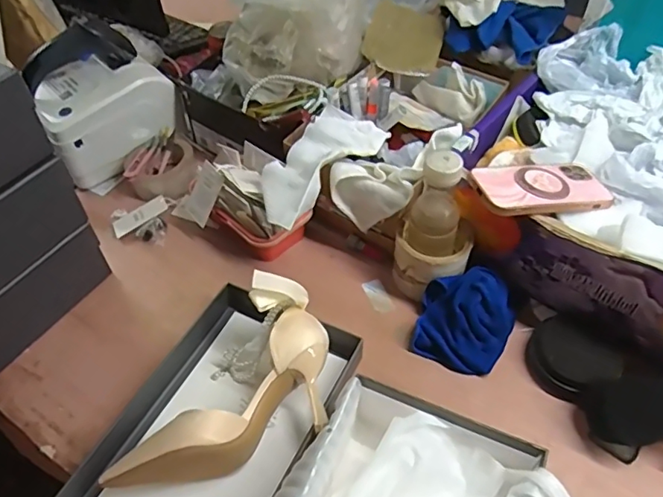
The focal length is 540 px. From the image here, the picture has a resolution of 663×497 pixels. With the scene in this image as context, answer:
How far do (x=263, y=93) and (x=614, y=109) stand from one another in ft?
1.499

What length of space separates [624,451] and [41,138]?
0.661 metres

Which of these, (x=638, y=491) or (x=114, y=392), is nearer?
(x=638, y=491)

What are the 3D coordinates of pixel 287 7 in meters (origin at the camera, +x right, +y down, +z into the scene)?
(-0.055, -0.300, 0.670)

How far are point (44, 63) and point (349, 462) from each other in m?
0.650

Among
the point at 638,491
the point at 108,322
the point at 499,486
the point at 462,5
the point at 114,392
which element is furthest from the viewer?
the point at 462,5

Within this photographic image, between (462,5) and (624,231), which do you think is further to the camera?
(462,5)

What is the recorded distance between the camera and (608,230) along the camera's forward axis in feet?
1.762

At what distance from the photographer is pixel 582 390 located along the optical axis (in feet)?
1.819

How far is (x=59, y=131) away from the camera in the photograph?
728 mm

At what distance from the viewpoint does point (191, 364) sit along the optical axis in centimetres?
61.1

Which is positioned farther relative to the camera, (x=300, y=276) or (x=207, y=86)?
(x=207, y=86)

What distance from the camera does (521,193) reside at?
56.2cm

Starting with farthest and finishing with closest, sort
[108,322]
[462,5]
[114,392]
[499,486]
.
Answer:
[462,5] → [108,322] → [114,392] → [499,486]

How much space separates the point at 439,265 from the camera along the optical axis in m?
0.607

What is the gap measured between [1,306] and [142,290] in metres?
0.164

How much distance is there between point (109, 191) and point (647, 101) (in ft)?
2.452

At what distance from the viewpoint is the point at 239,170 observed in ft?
2.356

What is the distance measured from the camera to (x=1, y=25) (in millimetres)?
801

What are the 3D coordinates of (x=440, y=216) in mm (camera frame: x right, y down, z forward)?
(122, -36, 602)

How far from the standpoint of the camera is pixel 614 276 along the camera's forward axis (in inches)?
21.47

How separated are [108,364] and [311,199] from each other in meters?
0.303

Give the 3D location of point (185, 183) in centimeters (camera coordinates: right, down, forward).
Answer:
(-21.3, -9.5, 78.6)
